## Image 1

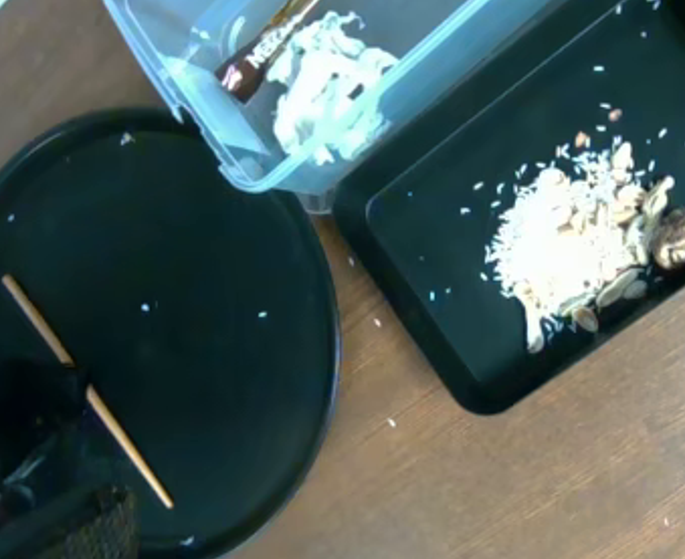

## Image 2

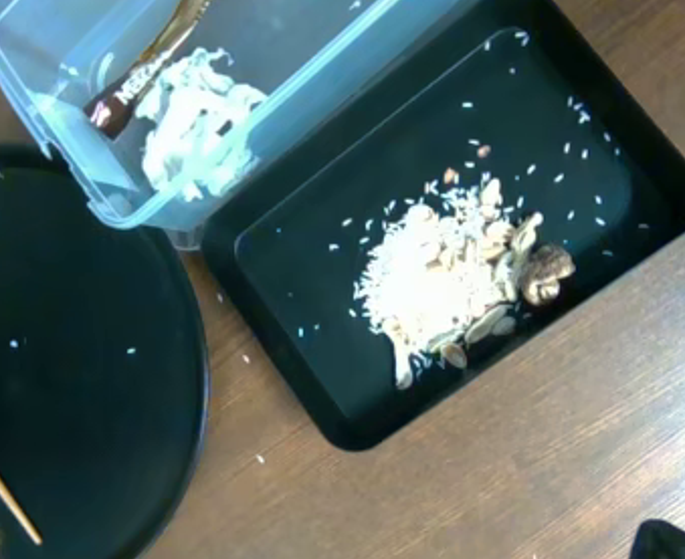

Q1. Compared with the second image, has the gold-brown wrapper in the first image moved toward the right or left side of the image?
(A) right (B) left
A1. A

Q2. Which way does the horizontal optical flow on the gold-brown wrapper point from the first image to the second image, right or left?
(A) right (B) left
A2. B

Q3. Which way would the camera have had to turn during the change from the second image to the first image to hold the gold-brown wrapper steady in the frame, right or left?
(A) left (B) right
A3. B

